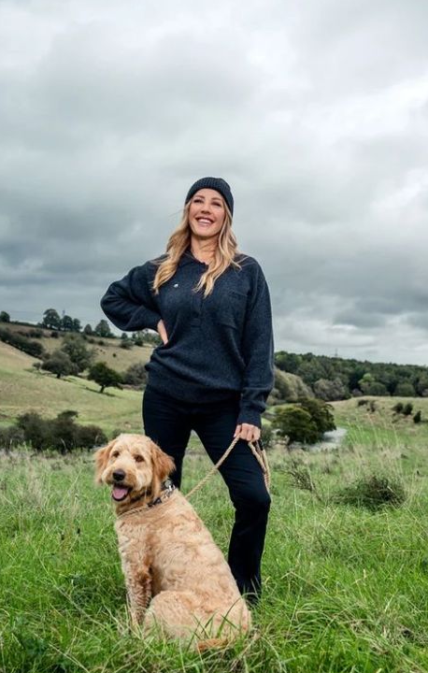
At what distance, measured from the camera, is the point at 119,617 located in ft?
12.8

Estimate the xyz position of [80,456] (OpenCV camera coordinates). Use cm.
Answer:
(-439, 395, 2082)

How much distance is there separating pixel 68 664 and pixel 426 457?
16.2m

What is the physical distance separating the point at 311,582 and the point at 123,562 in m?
1.43

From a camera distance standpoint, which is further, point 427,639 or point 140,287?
point 140,287

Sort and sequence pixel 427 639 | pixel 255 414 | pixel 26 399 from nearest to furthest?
1. pixel 427 639
2. pixel 255 414
3. pixel 26 399

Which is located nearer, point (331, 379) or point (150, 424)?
point (150, 424)

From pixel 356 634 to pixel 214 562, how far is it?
2.83 feet

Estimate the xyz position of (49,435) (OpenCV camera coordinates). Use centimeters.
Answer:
(-774, 465, 2978)

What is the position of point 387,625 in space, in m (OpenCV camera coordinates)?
(0.98, 1.63, 3.61)

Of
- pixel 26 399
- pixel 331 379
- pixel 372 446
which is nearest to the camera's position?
pixel 372 446

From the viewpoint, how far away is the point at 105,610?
173 inches

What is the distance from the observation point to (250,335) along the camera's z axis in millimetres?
4642

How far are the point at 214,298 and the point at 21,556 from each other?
2.82 meters

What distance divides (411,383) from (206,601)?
63.2 meters

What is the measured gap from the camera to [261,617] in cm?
381

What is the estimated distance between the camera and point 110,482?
4006mm

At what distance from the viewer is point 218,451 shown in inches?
180

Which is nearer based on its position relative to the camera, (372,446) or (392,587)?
(392,587)

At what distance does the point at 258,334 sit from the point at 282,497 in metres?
5.70

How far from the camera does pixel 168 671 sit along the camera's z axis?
300 cm

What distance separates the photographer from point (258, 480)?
4.42 m

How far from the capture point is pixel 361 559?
5.59 meters
